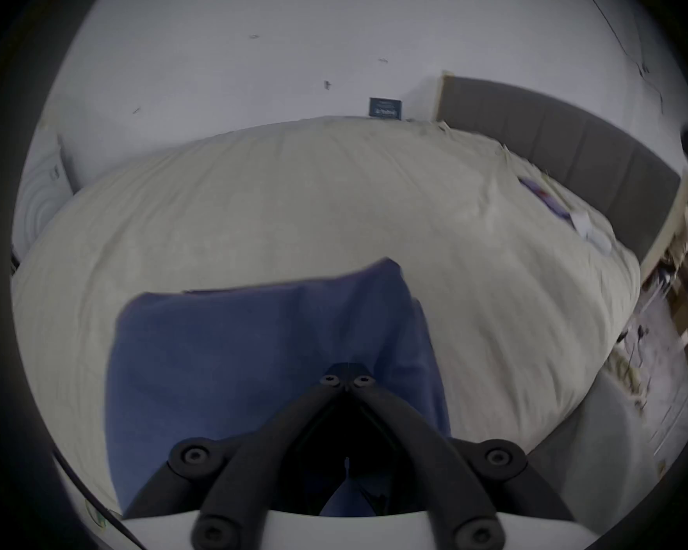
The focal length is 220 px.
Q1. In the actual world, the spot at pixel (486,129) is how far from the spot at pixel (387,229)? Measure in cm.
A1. 81.6 cm

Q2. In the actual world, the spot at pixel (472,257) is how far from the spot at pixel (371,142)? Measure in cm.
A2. 37.6 cm

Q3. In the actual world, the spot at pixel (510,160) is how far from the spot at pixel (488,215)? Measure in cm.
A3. 44.5 cm

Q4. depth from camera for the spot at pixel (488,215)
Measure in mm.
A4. 282 mm

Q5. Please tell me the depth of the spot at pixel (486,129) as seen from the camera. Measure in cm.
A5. 61.6 cm

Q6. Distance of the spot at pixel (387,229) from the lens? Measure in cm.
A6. 23.5 cm

